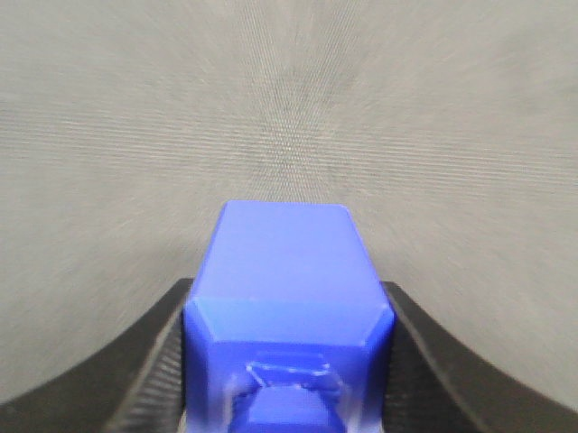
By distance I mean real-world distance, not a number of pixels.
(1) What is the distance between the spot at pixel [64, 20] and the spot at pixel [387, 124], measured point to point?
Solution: 20.5 cm
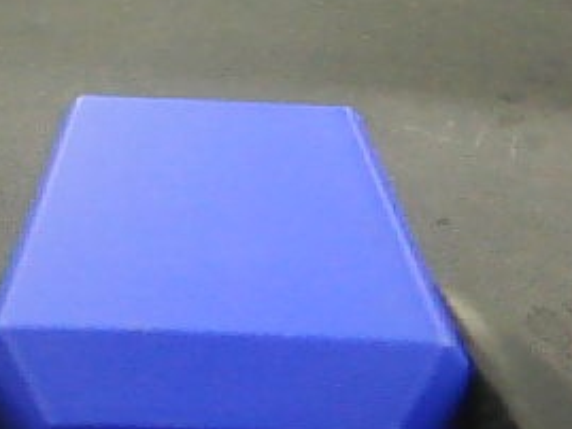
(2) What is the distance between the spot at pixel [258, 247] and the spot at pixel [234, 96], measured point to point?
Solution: 54.8 cm
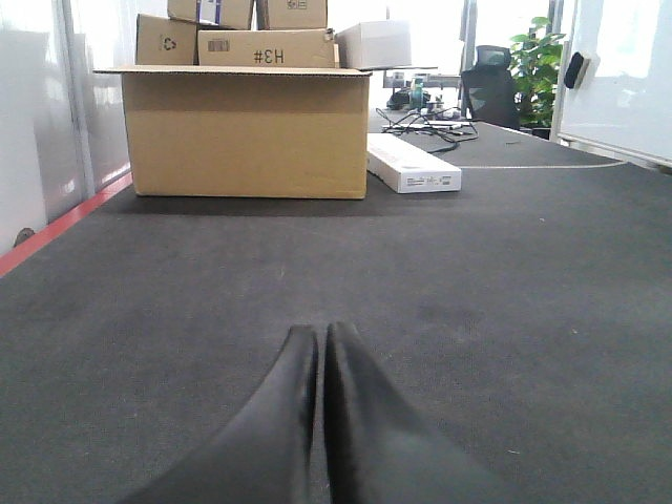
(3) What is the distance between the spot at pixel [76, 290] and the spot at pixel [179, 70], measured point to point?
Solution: 44.1 cm
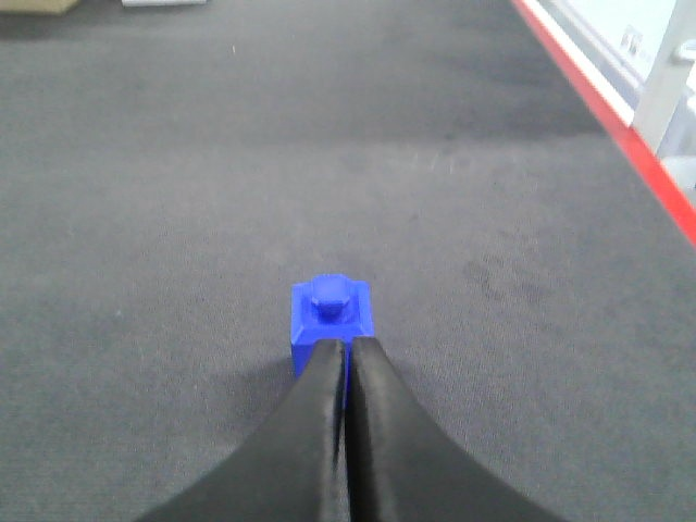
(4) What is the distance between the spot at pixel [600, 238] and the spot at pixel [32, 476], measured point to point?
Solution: 45.1 cm
